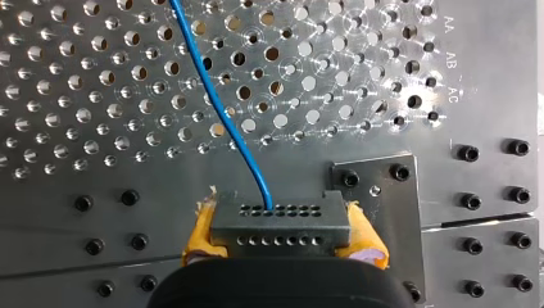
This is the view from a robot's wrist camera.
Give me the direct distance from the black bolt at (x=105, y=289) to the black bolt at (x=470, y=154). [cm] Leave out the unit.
25.1
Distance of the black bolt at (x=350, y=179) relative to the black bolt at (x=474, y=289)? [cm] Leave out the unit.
10.9
